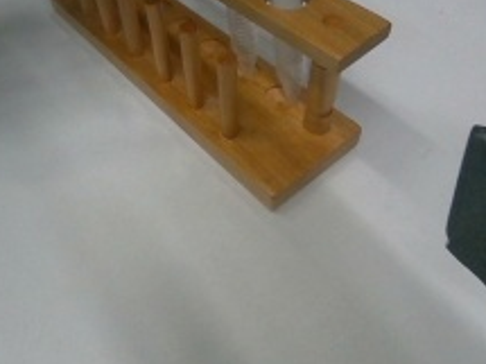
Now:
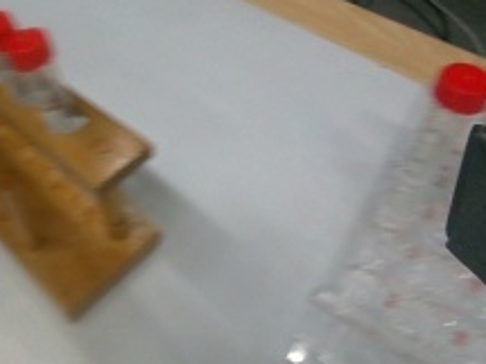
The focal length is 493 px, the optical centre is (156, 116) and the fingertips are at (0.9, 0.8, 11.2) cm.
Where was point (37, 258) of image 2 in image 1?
[234, 146]
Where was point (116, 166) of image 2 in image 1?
[356, 42]
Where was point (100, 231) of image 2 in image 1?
[297, 125]
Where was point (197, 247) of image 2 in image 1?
[398, 150]
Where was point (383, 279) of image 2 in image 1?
out of view
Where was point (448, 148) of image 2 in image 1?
out of view
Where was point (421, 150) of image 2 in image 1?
out of view
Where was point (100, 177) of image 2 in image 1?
[341, 51]
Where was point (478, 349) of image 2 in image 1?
out of view
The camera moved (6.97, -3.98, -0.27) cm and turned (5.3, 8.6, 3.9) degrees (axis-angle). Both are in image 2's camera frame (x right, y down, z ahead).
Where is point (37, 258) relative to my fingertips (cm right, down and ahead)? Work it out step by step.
Match in image 1: (234, 146)
Lens distortion: small
Without the rotation = (234, 146) rotated by (-5.3, -8.6, -3.9) degrees = (163, 189)
Shift in x = 163 − 37 = 126 px
Pixels from centre = 163 − 156 = 7 px
Depth = (focal length × move right − pixels from centre × move ahead) ÷ shift = (493 × 6.97 − 7 × (-0.27)) ÷ 126 = (3436.21 − (-1.89)) ÷ 126 = 3438.1 ÷ 126 = 27.3 cm
Right of the camera = (x − centre x) × depth ÷ focal length = (37 − 156) × 27.3 ÷ 493 = -6.6 cm
Down from the camera = (y − centre y) × depth ÷ focal length = (258 − 116) × 27.3 ÷ 493 = 7.9 cm
From the fingertips = (right, down, depth) − fingertips = (-6.6, 7.9, 27.3) − (0.9, 0.8, 11.2) = (-7.5, 7.1, 16.1) cm
Between the fingers? no
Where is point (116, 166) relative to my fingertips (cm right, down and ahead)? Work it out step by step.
Match in image 1: (356, 42)
Lens distortion: small
Without the rotation = (356, 42) rotated by (-5.3, -8.6, -3.9) degrees = (269, 80)
Shift in x = 269 − 116 = 153 px
Pixels from centre = 269 − 156 = 113 px
Depth = (focal length × move right − pixels from centre × move ahead) ÷ shift = (493 × 6.97 − 113 × (-0.27)) ÷ 153 = (3436.21 − (-30.51)) ÷ 153 = 3466.72 ÷ 153 = 22.7 cm
Right of the camera = (x − centre x) × depth ÷ focal length = (116 − 156) × 22.7 ÷ 493 = -1.8 cm
Down from the camera = (y − centre y) × depth ÷ focal length = (166 − 116) × 22.7 ÷ 493 = 2.3 cm
From the fingertips = (right, down, depth) − fingertips = (-1.8, 2.3, 22.7) − (0.9, 0.8, 11.2) = (-2.7, 1.5, 11.5) cm
Between the fingers? no
